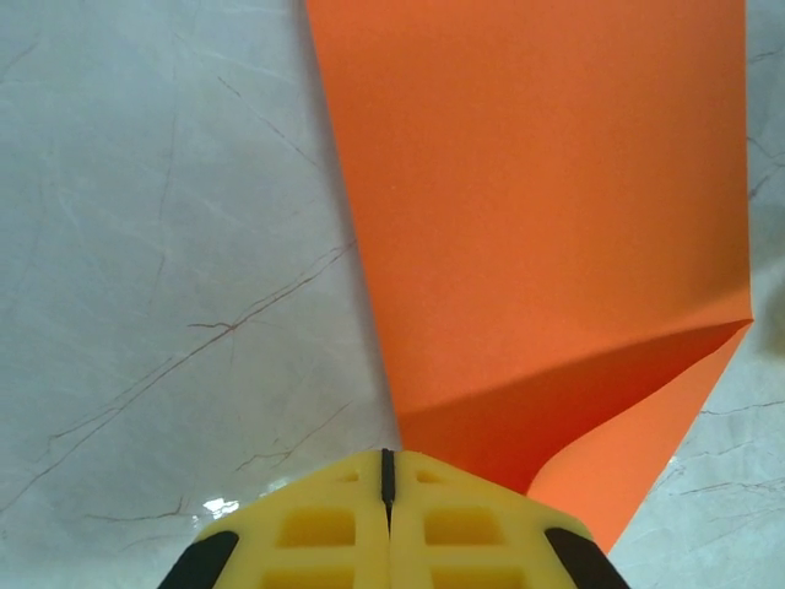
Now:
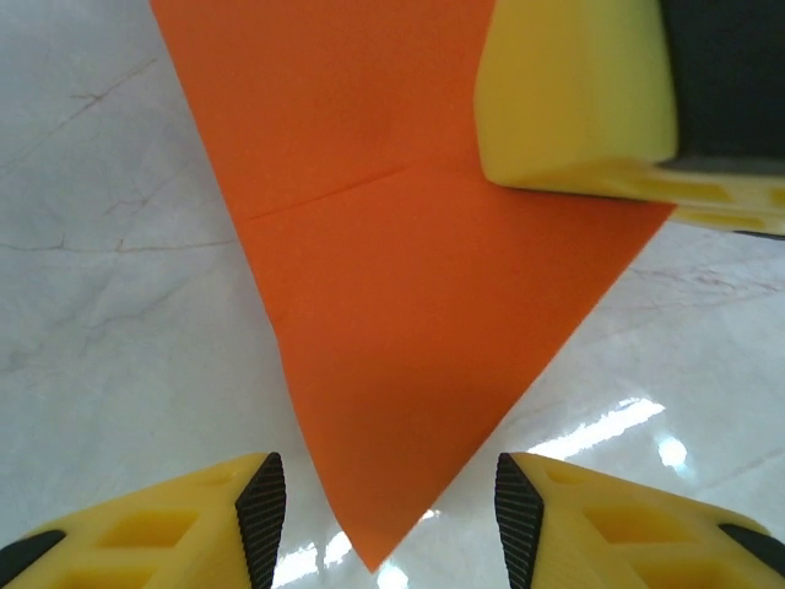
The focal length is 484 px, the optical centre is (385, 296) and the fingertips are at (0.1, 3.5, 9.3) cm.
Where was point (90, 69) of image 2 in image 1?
[221, 288]
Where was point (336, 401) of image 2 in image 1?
out of view
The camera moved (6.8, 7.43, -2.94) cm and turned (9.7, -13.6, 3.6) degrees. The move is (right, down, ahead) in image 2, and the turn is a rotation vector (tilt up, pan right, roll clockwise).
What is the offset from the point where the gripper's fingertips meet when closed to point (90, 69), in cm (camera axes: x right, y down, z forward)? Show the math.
Match in image 1: (221, 288)
Lens distortion: small
Without the rotation = (221, 288) rotated by (-9.7, 13.6, -3.6) degrees = (343, 376)
Shift in y = 376 − 69 = 307 px
Pixels from centre = 376 − 296 = 80 px
Depth = (focal length × move down − pixels from centre × move ahead) / shift = (484 × 7.43 − 80 × (-2.94)) / 307 = (3596.12 − (-235.2)) / 307 = 3831.32 / 307 = 12.5 cm
Right of the camera = (x − centre x) × depth / focal length = (90 − 385) × 12.5 / 484 = -7.6 cm
Down from the camera = (y − centre y) × depth / focal length = (69 − 296) × 12.5 / 484 = -5.9 cm
Offset = (right, down, depth) − fingertips = (-7.6, -5.9, 12.5) − (0.1, 3.5, 9.3) = (-7.7, -9.4, 3.2) cm
Between the fingers? no
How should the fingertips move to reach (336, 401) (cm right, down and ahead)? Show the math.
Match in image 1: out of view, so can't triangulate
Depth ≈ 11.9 cm
Right of the camera = (x − centre x) × depth / focal length = (336 − 385) × 11.9 / 484 = -1.2 cm
Down from the camera = (y − centre y) × depth / focal length = (401 − 296) × 11.9 / 484 = 2.6 cm
Offset = (right, down, depth) − fingertips = (-1.2, 2.6, 11.9) − (0.1, 3.5, 9.3) = (-1.3, -0.9, 2.6) cm
Between the fingers? no
